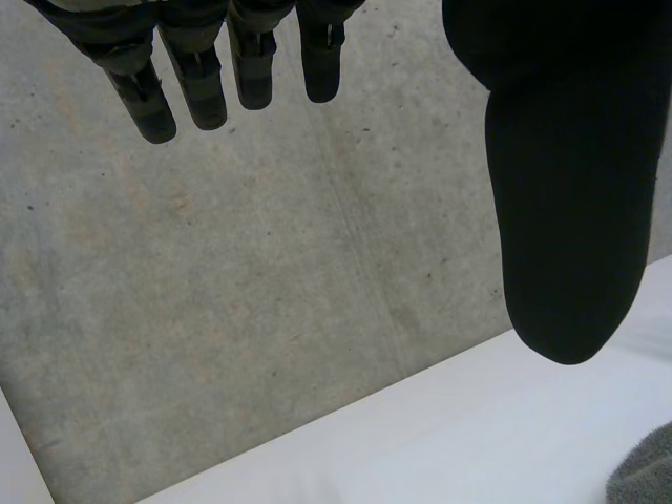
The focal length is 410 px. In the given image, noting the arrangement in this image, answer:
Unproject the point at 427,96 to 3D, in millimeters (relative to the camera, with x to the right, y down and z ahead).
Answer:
(160, -280, 721)

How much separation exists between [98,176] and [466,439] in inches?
24.82

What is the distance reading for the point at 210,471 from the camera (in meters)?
0.642

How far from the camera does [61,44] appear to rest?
1.956ft

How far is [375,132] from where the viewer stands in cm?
70.2

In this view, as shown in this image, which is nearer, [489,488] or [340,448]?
[489,488]

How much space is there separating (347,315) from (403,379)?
0.154 metres

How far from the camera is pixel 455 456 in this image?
0.486m

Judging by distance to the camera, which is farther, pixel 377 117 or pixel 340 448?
pixel 377 117

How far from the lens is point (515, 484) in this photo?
0.414 meters

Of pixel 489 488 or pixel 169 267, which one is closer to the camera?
pixel 489 488

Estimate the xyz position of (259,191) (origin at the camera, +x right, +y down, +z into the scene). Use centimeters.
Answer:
(-12.4, -10.3, 66.3)

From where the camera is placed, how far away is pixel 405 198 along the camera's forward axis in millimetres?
717

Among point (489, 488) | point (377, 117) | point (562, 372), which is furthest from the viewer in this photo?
point (377, 117)

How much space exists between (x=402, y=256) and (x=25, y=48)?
64.9 centimetres

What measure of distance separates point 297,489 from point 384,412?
17.6 centimetres

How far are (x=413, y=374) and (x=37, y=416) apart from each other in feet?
1.936

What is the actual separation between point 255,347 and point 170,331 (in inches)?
5.26

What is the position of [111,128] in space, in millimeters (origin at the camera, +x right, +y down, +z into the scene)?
(-337, -190, 613)

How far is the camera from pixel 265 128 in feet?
2.172

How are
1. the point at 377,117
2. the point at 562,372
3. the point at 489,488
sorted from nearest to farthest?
the point at 489,488
the point at 562,372
the point at 377,117

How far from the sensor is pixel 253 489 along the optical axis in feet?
1.837

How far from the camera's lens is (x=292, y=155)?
2.207 ft
